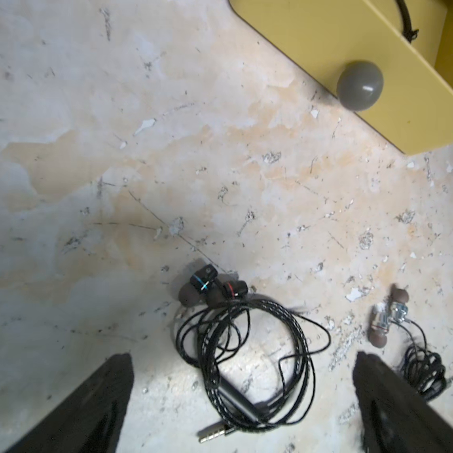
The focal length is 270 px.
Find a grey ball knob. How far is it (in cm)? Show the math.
Pixel: (360, 82)
Edge pixels: (339, 78), (380, 93)
Size in the image = sqrt((380 - 339)^2 + (93 - 78)^2) = 44 px
Real size: about 2.8 cm
Distance from the camera = focal length * real size / size in the image = 270 * 2.8 / 44 = 17.2 cm
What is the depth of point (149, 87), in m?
0.152
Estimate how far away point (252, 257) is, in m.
0.167
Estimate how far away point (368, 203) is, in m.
0.213
